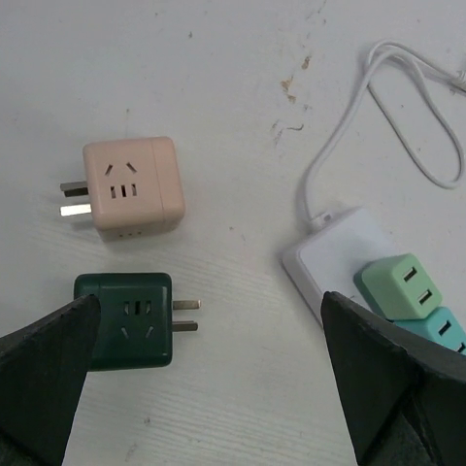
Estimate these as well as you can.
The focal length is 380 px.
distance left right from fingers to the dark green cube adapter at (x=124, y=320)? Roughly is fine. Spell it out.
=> fifty-four millimetres left
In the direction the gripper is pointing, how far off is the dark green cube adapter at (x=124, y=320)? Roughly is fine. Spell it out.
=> twenty-nine millimetres
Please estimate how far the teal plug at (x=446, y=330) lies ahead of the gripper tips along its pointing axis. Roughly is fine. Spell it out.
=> forty-five millimetres
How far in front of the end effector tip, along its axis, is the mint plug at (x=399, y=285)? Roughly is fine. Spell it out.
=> sixty-five millimetres
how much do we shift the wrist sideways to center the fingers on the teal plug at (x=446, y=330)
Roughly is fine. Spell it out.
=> one hundred fifty-nine millimetres right
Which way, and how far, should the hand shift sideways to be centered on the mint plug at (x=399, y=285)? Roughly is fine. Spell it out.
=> one hundred twenty-three millimetres right
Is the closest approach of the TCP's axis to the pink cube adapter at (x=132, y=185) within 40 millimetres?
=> no
